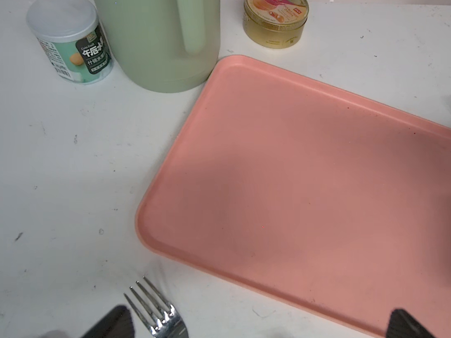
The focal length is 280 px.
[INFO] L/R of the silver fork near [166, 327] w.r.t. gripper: Left.
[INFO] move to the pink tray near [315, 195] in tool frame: Right by 6.0 cm, down by 8.7 cm, forward by 20.5 cm.
